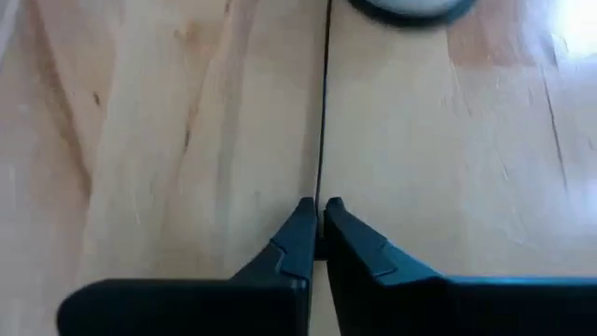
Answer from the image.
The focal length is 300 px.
camera depth of point [236, 194] (inches):
4
camera depth of point [25, 307] (inches):
4
camera depth of point [204, 150] (inches):
4
